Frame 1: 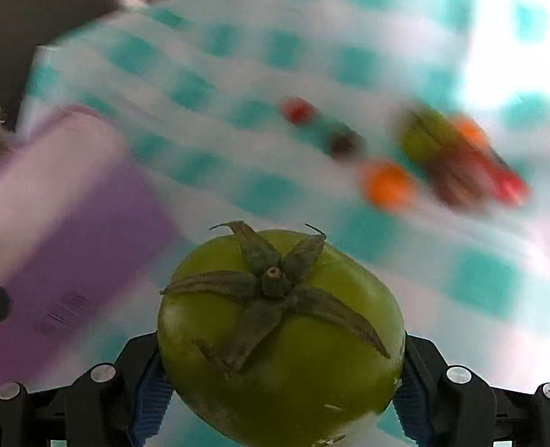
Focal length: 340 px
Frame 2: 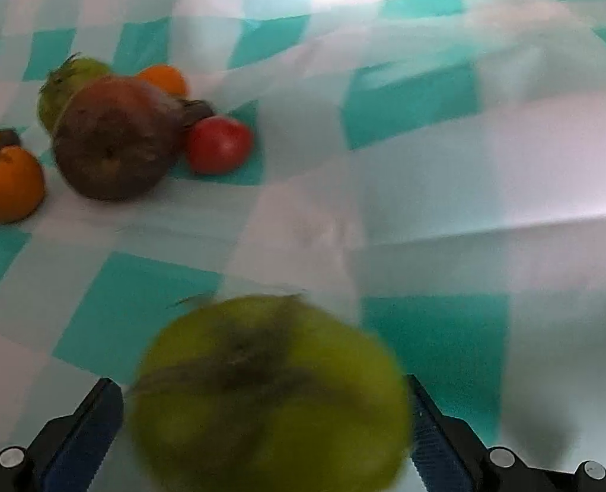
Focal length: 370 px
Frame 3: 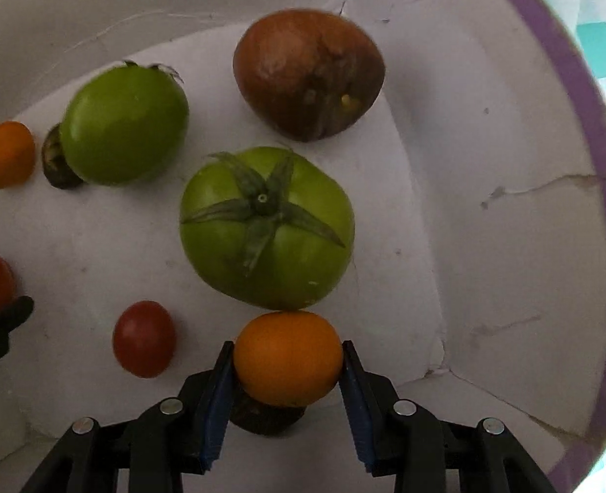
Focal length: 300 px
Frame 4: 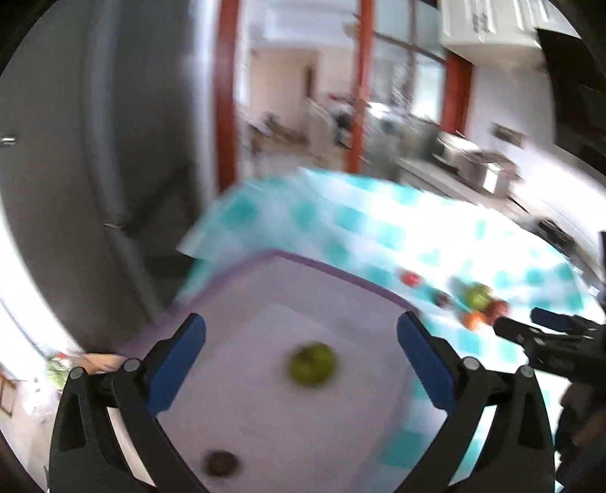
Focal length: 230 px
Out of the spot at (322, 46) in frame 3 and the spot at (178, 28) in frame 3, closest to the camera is the spot at (322, 46) in frame 3.
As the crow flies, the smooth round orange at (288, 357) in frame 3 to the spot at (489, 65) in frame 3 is 13.2 cm.
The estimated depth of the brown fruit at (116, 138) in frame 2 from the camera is 16.2 cm.
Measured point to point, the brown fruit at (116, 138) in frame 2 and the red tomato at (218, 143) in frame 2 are 5.5 cm apart.
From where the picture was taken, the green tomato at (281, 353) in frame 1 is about 7.3 cm away.
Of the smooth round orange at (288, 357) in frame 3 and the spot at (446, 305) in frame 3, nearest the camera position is the smooth round orange at (288, 357) in frame 3.
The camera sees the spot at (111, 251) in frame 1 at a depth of 30.1 cm.
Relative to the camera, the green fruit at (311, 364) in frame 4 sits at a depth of 28.1 cm.
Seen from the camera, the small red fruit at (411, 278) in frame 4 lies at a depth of 49.3 cm.
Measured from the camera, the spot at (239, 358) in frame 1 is 7.4 cm away.
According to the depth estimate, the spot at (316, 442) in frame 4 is 23.0 cm from the camera.
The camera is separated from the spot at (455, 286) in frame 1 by 25.6 cm.
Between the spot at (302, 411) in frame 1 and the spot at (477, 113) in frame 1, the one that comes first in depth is the spot at (302, 411) in frame 1.
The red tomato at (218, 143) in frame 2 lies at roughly 19.1 cm from the camera.
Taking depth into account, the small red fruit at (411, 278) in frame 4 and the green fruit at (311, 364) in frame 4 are 33.0 cm apart.
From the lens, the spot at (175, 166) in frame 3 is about 14.2 cm away.
